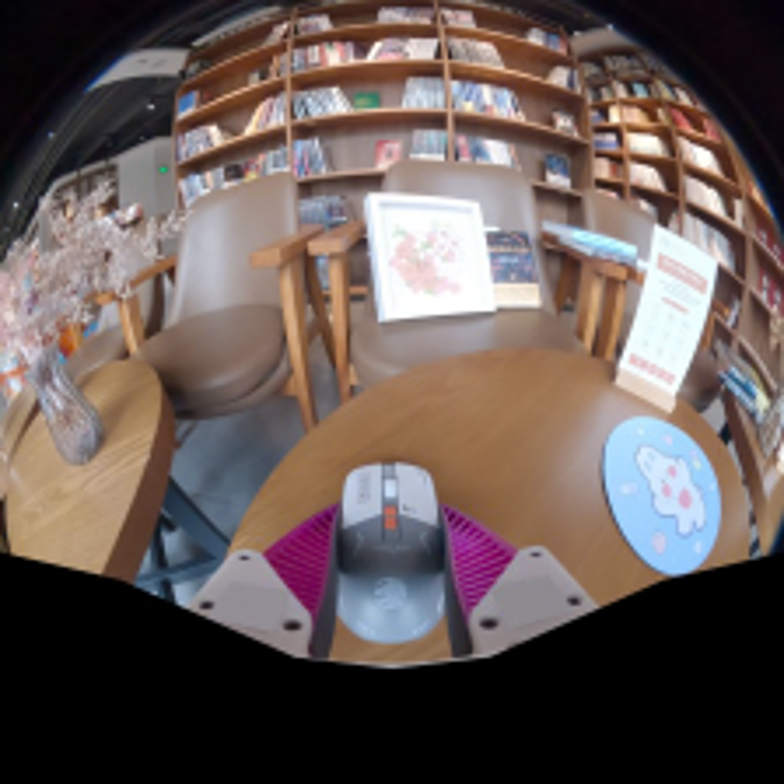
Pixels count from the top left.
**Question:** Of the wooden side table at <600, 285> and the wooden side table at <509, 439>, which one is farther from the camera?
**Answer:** The more distant is the wooden side table at <600, 285>.

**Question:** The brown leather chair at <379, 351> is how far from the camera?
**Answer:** 22.1 inches, roughly.

